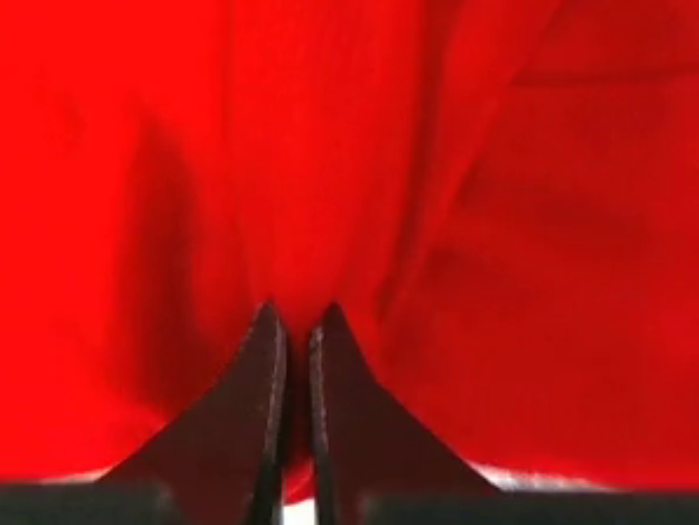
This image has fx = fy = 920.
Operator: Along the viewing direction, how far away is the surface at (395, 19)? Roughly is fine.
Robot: 14 cm
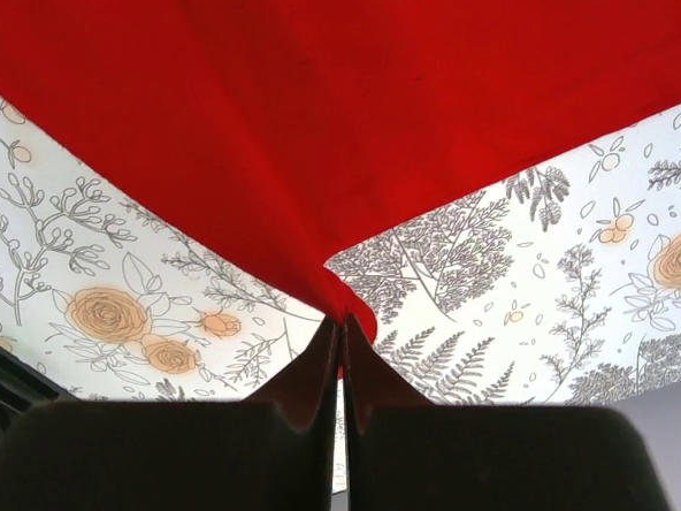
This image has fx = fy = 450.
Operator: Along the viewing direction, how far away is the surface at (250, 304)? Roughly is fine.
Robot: 23 cm
